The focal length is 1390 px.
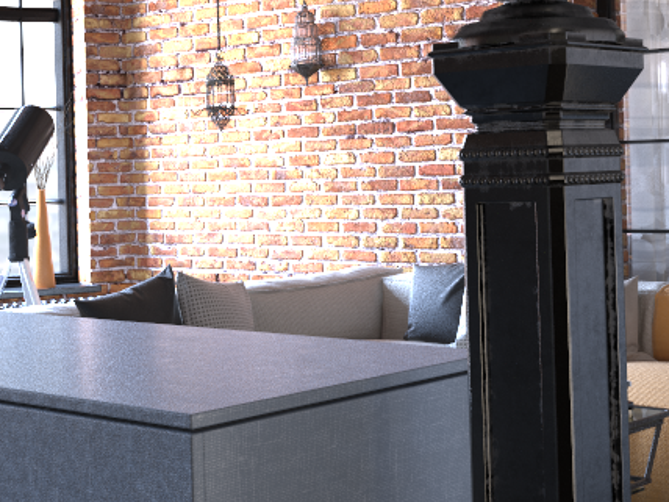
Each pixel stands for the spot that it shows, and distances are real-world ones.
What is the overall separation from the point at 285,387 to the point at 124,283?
604cm

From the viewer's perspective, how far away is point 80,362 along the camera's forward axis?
6.96 feet

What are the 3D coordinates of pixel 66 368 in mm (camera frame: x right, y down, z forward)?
(-391, 169, 2060)

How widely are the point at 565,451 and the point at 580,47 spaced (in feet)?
1.54

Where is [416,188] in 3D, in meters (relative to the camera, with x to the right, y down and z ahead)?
(0.38, -0.29, 6.33)

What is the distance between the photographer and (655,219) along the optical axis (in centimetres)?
572

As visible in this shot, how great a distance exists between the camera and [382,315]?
6.05 metres

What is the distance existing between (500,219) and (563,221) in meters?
0.09

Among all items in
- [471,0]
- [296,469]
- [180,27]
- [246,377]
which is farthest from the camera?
[180,27]

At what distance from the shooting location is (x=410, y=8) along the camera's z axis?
6288mm

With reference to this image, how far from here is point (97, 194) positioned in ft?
25.1

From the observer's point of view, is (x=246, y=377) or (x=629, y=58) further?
(x=246, y=377)

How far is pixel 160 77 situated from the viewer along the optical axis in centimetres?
752

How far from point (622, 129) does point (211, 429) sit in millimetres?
4408

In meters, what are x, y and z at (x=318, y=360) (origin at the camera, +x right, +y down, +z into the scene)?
(-0.02, 0.16, 2.05)

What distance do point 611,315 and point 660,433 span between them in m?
2.66

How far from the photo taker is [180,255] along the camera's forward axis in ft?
24.6

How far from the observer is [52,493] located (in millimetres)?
1831

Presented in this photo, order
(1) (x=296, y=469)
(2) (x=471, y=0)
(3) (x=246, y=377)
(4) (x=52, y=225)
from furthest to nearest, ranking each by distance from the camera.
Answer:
(4) (x=52, y=225) > (2) (x=471, y=0) > (3) (x=246, y=377) > (1) (x=296, y=469)

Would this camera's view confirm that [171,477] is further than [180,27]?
No

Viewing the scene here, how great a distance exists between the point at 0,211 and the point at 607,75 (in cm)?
4392

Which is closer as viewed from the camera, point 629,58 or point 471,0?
point 629,58

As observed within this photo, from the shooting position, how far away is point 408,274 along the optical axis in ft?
19.9
